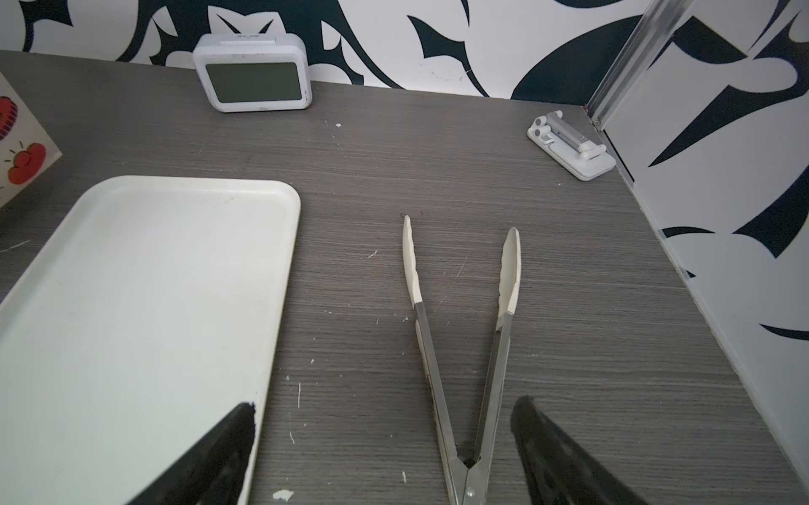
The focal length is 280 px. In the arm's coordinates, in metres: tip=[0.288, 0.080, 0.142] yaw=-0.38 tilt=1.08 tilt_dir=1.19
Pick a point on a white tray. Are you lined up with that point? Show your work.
White tray: at (141, 307)
Spot straight below the gripper: (381, 445)
Gap right in the picture ≈ -0.207 m
Gap up in the picture ≈ 0.095 m
Picture right, in the arm's axes = (cos(yaw), sin(yaw)) = (cos(-0.38), sin(-0.38)) = (0.929, -0.371)
Picture up, in the arm's axes = (-sin(yaw), cos(yaw)) = (0.371, 0.929)
Move = gap right × picture right + gap up × picture up = -0.207 × (0.929, -0.371) + 0.095 × (0.371, 0.929) = (-0.157, 0.165) m
New position = tip + move = (0.288, 0.080) + (-0.157, 0.165) = (0.131, 0.245) m
Distance to move = √((-0.157)² + 0.165²) = 0.228 m
Lined up (within 0.02 m)? 0.228 ≥ 0.02, so no
